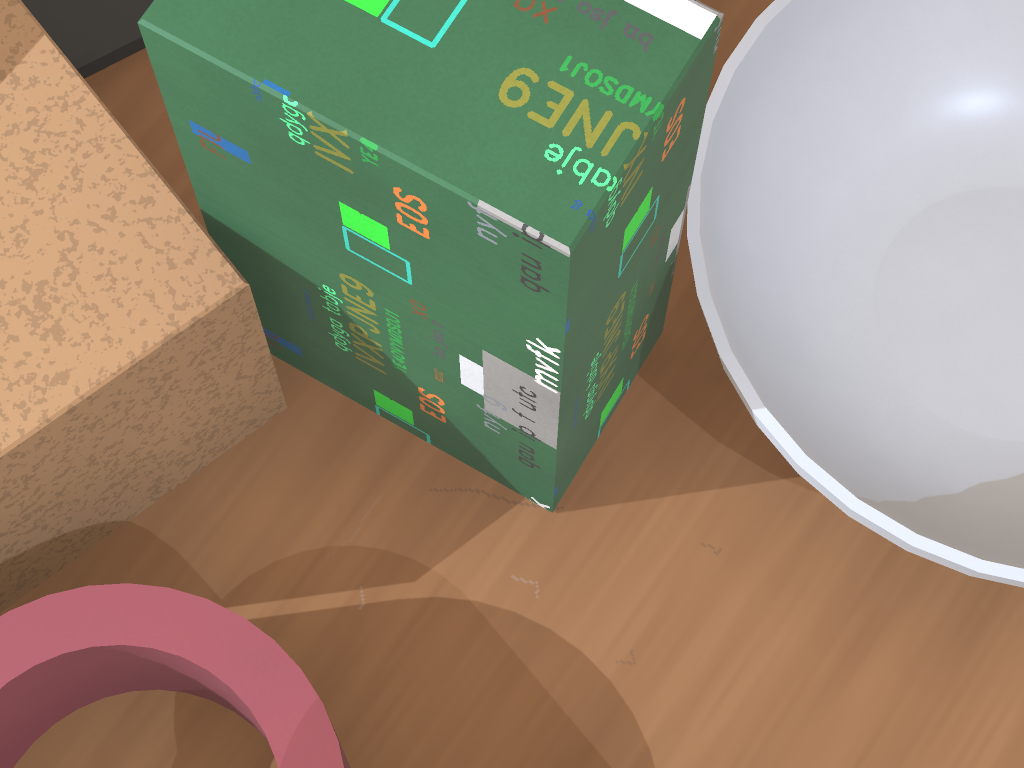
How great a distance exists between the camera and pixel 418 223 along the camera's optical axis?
1.241ft

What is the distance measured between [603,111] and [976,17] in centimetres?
19.5

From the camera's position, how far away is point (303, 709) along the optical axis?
1.423 ft

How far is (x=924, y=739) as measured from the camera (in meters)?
0.480

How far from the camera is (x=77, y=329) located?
0.430m

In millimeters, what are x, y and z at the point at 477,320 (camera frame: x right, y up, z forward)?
(-7, 13, 407)

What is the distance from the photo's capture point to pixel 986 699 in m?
0.483

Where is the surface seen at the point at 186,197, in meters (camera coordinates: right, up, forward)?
(-0.087, 0.050, 0.531)

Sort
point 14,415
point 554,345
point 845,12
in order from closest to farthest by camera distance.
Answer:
point 554,345, point 14,415, point 845,12

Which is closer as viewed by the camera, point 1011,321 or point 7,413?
point 7,413

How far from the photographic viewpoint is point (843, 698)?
48.3 cm

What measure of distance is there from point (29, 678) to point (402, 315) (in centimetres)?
11.7

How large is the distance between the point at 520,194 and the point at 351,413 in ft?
0.543

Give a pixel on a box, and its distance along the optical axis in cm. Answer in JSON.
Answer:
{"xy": [449, 200], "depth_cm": 36.0}

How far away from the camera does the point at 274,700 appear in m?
0.435

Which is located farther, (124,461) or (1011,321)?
(1011,321)

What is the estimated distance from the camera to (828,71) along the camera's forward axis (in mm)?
511

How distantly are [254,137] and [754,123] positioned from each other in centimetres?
15.9
